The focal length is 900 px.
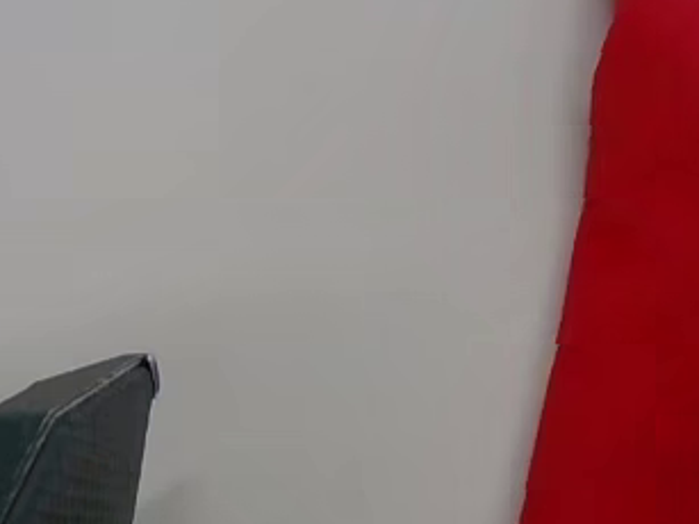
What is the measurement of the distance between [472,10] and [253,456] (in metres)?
0.10

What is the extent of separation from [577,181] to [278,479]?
61mm

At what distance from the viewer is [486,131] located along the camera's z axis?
0.463 feet

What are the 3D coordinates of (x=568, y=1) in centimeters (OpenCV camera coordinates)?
(4.0, -4.8, 16.6)

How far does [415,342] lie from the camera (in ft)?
0.37

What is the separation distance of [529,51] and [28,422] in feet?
0.37

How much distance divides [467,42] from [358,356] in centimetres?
7.2

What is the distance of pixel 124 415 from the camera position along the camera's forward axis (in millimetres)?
85

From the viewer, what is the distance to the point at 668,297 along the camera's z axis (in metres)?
0.12

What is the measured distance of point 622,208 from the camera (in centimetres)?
12.7

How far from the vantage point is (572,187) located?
0.13 metres

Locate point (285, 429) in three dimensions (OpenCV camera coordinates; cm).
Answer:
(-0.8, 2.0, 10.7)

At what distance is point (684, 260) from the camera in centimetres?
12.0

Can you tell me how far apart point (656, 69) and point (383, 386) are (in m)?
0.07

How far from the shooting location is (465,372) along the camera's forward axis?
0.357 feet

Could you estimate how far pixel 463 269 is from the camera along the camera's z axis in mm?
120

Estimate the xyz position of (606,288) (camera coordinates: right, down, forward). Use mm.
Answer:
(35, 4, 121)
